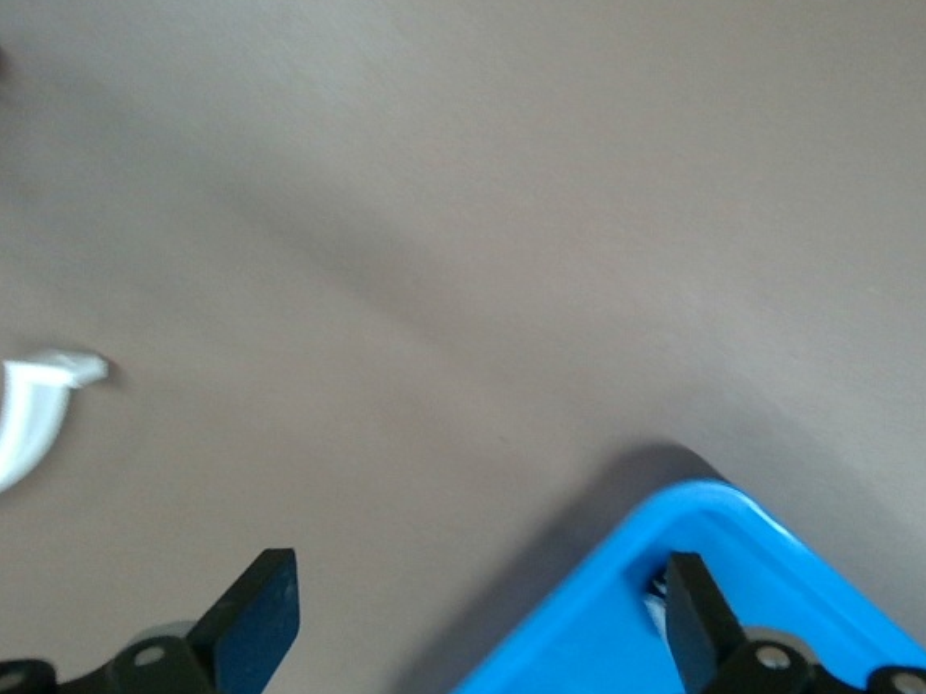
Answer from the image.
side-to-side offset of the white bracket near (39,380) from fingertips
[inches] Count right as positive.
-8.0
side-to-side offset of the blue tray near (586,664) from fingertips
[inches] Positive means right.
+1.8
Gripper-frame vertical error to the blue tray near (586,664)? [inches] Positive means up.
-5.0
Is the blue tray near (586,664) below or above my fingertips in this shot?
below
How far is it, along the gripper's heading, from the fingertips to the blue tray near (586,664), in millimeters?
167
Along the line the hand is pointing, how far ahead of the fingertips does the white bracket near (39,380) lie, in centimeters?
11.3
